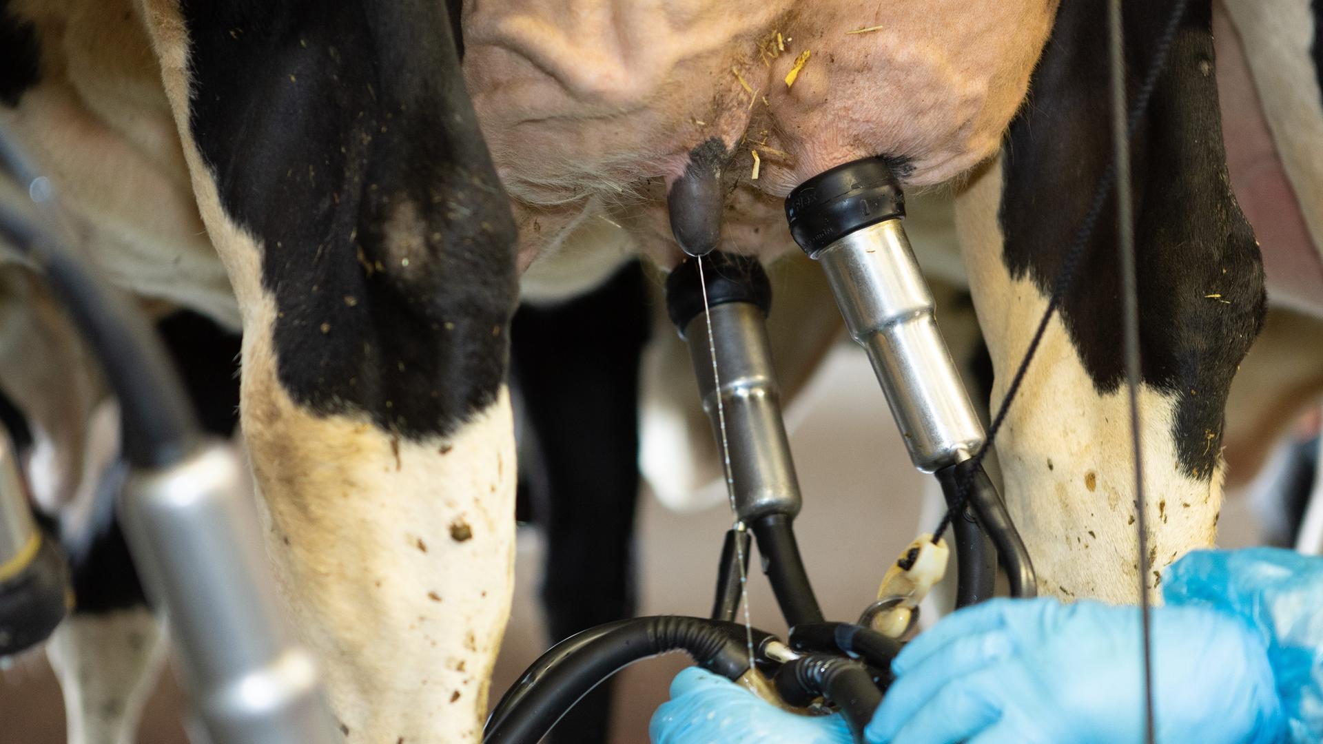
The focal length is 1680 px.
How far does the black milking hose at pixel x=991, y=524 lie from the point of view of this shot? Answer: ~91.6 centimeters
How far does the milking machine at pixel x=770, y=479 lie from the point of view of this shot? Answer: ~99.1 centimeters
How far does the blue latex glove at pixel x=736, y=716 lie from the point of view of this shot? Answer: ~80.4 centimeters
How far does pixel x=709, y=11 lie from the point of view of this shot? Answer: ~85.7 centimeters
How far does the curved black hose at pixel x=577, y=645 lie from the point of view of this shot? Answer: ~90.7 centimeters
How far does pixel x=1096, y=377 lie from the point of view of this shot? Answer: ~101.7 centimeters
